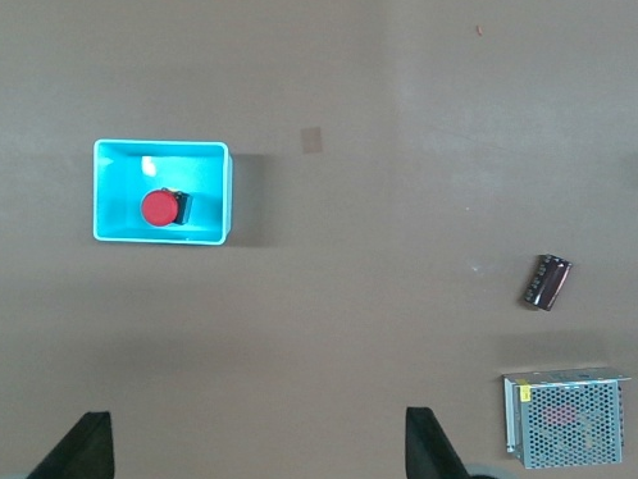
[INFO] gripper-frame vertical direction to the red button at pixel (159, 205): Up.
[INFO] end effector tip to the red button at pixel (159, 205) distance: 0.388 metres.
